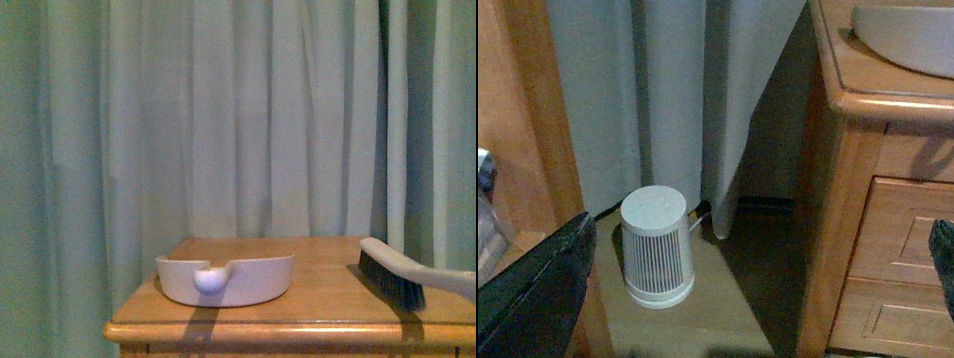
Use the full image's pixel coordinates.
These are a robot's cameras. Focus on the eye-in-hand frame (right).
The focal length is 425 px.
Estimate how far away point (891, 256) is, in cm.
47.2
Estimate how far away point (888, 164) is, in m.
0.405
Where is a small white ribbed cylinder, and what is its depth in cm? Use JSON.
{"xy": [656, 246], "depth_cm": 70.6}
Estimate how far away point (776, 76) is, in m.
0.783
